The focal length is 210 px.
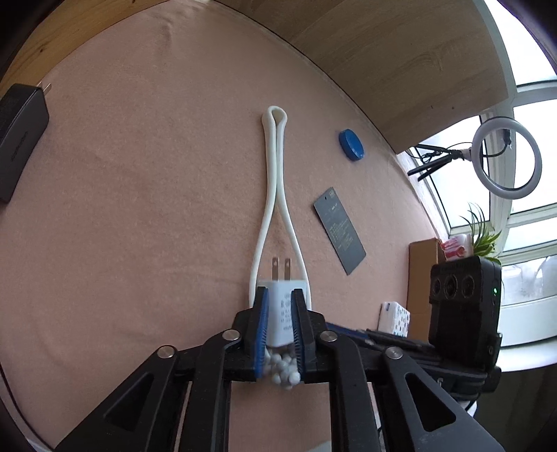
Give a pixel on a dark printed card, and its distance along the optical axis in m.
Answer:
(339, 231), 0.233 m

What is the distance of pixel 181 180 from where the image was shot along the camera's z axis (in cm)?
13.3

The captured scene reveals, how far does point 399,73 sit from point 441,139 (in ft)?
1.16

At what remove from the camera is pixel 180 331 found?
0.12 meters

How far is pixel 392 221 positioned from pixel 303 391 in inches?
12.14

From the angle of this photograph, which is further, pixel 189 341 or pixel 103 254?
pixel 189 341

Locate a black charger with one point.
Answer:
[17, 136]

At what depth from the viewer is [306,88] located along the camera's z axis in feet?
0.83

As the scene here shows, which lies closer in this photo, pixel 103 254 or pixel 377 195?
pixel 103 254

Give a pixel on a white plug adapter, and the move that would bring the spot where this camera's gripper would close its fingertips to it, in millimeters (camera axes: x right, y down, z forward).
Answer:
(283, 307), offset (3, 11, 3)

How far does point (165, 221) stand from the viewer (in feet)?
0.40

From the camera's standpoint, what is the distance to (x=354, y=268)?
0.793 feet

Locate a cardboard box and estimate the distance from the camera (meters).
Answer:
[422,274], 0.349 meters

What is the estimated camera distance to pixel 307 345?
0.240 feet

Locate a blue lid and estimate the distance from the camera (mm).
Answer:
(352, 145), 273 mm

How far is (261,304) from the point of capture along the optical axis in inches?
4.05

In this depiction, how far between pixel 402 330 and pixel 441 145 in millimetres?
605

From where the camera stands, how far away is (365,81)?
0.32m

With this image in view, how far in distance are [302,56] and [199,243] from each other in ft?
1.20

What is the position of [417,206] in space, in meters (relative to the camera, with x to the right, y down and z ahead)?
(0.390, -0.084, 0.506)

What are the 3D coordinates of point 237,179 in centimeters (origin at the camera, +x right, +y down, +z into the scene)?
(-3.2, -4.4, 16.2)

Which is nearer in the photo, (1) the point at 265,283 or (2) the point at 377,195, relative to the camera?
(1) the point at 265,283

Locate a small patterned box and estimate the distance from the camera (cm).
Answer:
(393, 318), 25.2 cm
